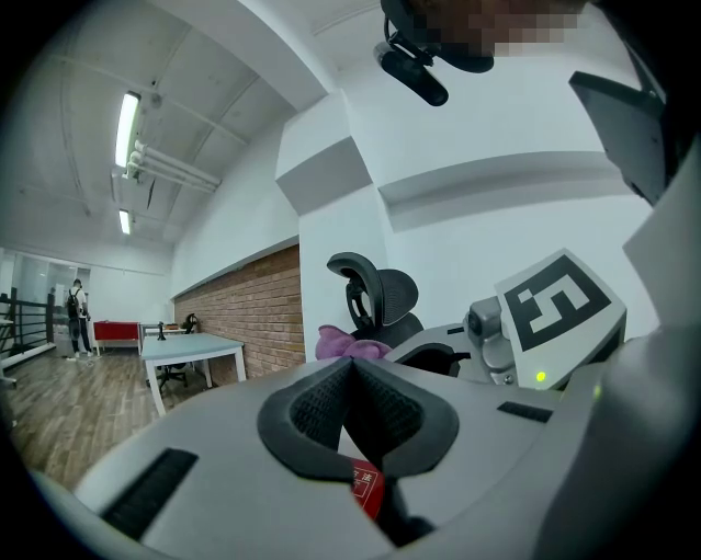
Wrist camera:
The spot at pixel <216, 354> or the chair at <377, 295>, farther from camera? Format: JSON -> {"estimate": "spot at pixel <216, 354>"}
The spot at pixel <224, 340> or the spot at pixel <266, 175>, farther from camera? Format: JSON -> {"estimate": "spot at pixel <224, 340>"}
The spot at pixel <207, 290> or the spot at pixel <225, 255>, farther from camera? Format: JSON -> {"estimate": "spot at pixel <207, 290>"}
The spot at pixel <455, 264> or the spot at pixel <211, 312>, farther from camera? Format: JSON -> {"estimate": "spot at pixel <211, 312>"}
